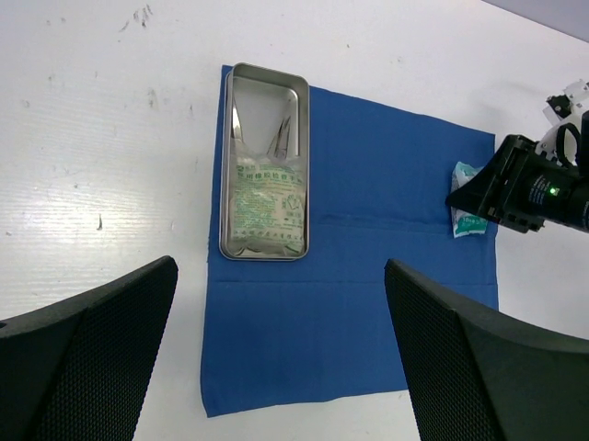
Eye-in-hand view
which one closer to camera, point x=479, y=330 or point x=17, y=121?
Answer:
Point x=479, y=330
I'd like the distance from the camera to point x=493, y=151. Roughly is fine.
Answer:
0.55 metres
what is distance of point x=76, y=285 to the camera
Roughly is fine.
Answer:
0.32 metres
